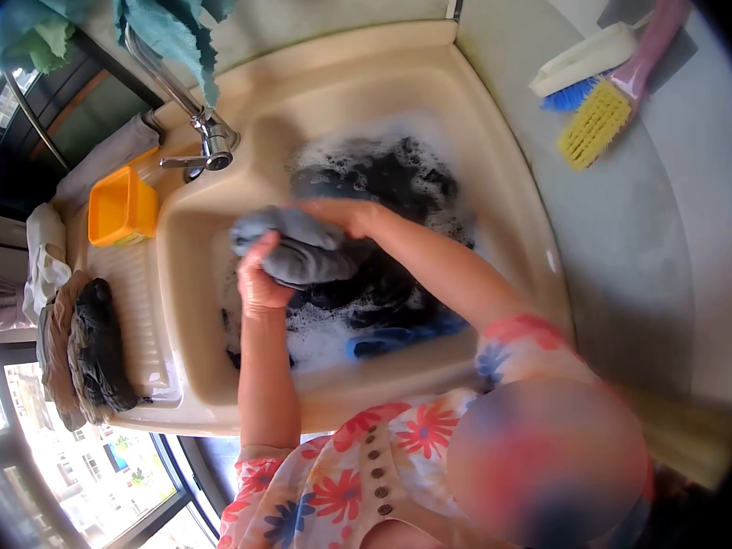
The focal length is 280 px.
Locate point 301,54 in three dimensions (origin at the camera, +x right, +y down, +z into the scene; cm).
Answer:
(-10.7, -38.8, 37.6)

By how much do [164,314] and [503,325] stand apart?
0.487m

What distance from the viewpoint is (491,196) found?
40.4 centimetres

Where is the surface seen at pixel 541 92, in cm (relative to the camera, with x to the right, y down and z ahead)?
(18.2, -18.0, 19.9)

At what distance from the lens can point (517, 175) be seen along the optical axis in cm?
36.1

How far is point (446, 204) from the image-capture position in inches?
19.19

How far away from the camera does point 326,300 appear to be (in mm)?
476

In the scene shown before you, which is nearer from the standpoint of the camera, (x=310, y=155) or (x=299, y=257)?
(x=299, y=257)

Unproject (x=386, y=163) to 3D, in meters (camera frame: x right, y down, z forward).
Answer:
(0.040, -0.208, 0.502)

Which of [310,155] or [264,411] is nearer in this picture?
[264,411]

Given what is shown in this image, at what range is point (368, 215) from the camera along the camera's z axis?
34.9 centimetres

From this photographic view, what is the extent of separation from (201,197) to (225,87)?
0.691 feet

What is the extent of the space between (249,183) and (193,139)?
0.669ft

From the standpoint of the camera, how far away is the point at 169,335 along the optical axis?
1.226ft

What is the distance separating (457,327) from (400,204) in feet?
0.799

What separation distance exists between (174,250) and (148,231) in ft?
0.257

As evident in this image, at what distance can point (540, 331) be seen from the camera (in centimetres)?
21.8

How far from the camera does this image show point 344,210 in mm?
341

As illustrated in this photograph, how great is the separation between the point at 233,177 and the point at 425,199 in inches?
13.09

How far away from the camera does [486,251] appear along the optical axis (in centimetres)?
44.8
